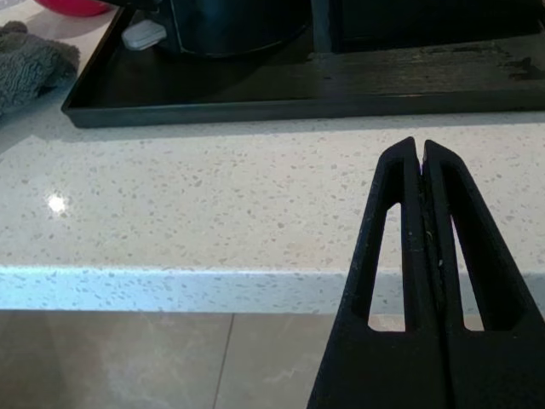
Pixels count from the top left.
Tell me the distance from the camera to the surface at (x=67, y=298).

33.3 cm

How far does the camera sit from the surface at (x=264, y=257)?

30.1 cm

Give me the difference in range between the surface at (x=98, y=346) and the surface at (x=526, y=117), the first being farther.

98.3 cm

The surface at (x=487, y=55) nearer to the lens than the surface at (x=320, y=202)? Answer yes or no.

no

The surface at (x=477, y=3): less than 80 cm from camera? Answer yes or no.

yes

